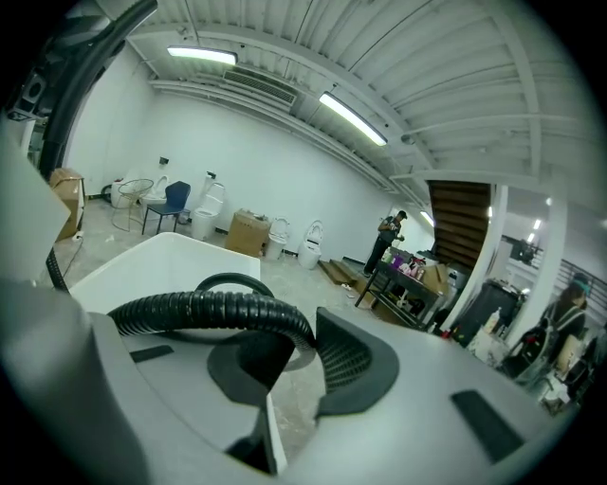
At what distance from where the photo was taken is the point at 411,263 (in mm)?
2014

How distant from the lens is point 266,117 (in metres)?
2.215

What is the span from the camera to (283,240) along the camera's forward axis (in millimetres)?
2735

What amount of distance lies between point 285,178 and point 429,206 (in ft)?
12.634

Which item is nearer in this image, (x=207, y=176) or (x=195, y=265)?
(x=195, y=265)

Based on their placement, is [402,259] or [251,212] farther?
[251,212]

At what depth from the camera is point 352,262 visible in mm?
3812

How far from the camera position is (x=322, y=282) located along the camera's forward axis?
2.537m

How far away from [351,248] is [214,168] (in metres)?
3.657

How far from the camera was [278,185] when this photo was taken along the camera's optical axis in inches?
108.12

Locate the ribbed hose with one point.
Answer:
(205, 308)

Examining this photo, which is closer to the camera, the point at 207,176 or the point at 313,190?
the point at 207,176

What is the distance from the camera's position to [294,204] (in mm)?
2943

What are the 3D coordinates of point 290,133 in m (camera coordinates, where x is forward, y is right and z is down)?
(2.463, -0.293, -2.159)

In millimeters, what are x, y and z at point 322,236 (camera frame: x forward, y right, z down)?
(3354, 415, -107)

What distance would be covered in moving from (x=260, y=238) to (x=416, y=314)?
2697 millimetres

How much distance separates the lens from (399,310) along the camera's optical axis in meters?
1.644

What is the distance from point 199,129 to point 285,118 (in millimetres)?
1712
